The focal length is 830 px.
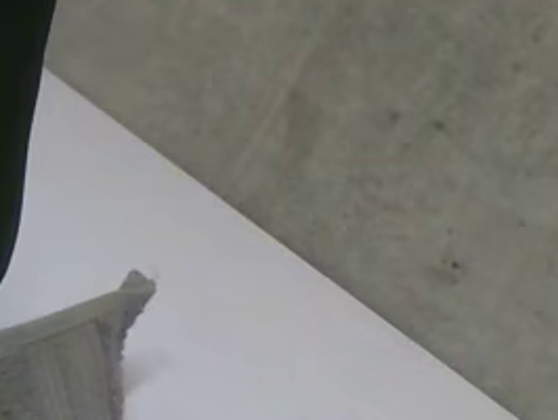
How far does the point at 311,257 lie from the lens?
2.437 ft

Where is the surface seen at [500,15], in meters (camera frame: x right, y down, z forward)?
(0.176, -0.155, 0.644)

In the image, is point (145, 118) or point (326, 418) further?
point (145, 118)

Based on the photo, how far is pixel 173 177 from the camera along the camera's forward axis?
0.76 m

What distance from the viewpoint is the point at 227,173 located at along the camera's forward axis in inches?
30.13

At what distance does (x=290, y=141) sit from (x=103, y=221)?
179 mm

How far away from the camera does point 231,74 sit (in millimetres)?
749

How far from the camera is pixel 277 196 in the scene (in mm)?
748

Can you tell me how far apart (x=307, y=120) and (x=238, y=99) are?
6.8 centimetres

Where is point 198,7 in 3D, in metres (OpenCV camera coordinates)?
(-0.069, -0.178, 0.753)

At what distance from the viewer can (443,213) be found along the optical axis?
27.05 inches

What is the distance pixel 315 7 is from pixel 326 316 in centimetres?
25.9

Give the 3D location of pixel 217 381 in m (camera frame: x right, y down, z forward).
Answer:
(-0.039, 0.110, 0.542)

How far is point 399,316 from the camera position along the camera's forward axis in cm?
71.7

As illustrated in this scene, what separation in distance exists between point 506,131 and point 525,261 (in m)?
0.11

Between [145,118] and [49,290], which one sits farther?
[145,118]

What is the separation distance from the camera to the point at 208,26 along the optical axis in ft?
2.46

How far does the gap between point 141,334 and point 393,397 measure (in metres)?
0.20

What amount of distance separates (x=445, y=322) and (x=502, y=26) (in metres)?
0.25

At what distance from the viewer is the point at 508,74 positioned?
2.126 ft
